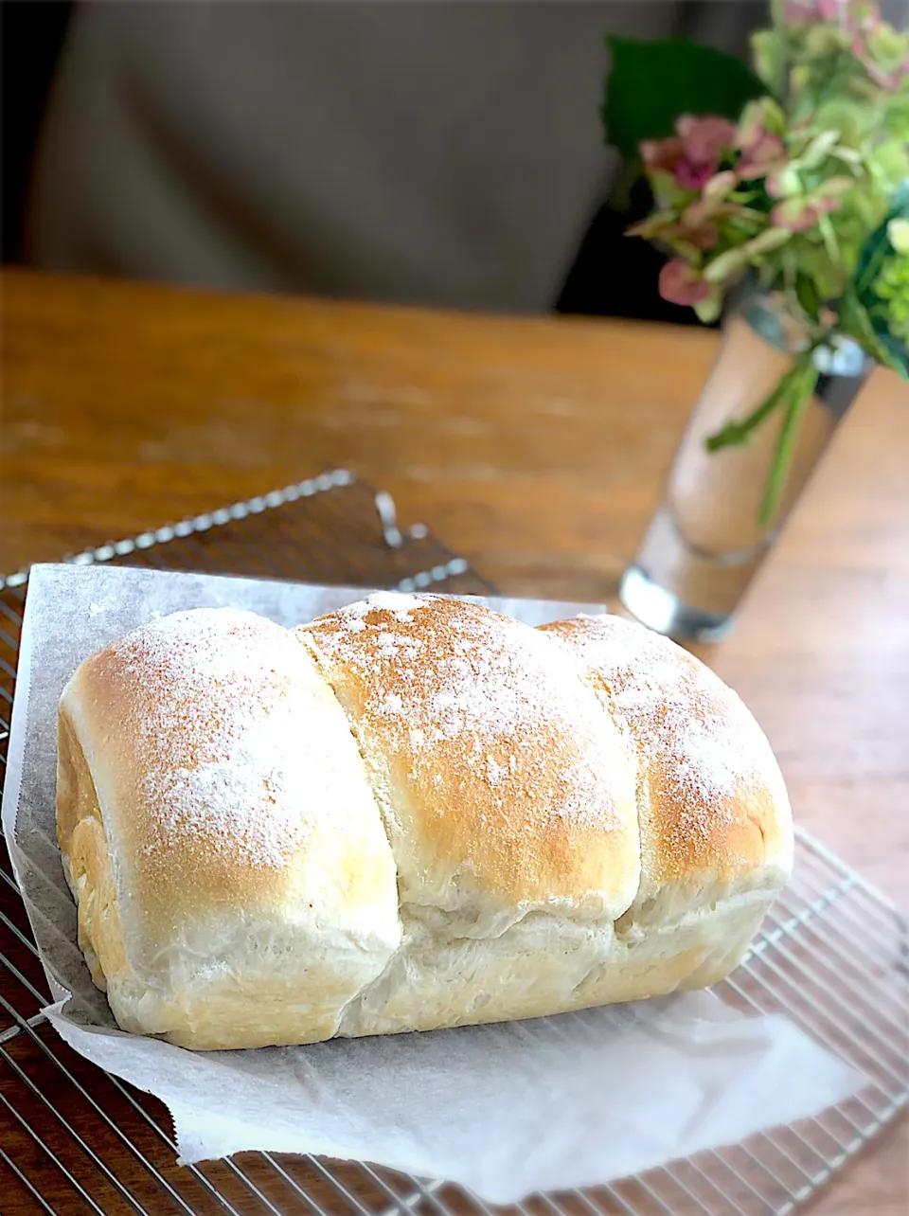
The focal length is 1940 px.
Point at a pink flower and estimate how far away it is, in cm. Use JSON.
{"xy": [690, 150], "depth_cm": 67.1}
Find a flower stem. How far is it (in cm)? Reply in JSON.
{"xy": [789, 435], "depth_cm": 69.9}
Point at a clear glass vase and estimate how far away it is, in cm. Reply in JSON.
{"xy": [733, 478], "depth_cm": 72.9}
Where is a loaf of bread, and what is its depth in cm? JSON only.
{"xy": [403, 823], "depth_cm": 54.4}
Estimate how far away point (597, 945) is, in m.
0.569
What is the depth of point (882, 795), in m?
0.717
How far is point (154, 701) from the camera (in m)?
0.540
